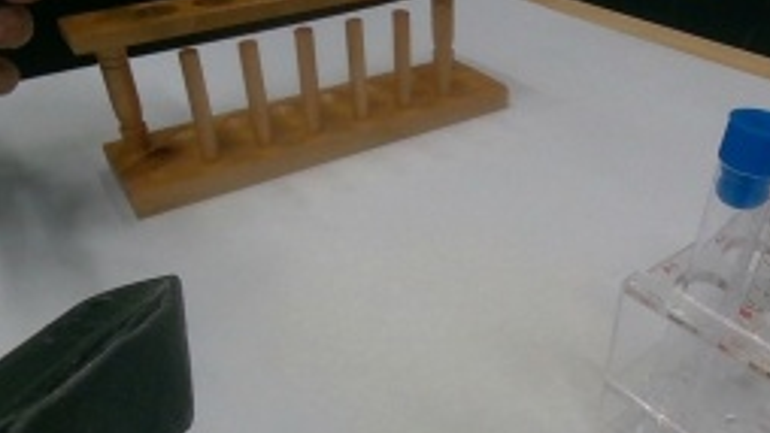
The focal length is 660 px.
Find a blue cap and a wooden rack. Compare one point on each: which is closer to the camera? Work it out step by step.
Blue cap: at (762, 134), depth ≈ 14.4 cm
Wooden rack: at (180, 165), depth ≈ 34.9 cm
Depths: 14.4 < 34.9
Closer to the camera: blue cap
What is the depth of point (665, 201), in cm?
34.4
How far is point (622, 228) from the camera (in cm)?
32.3
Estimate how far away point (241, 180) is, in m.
0.35
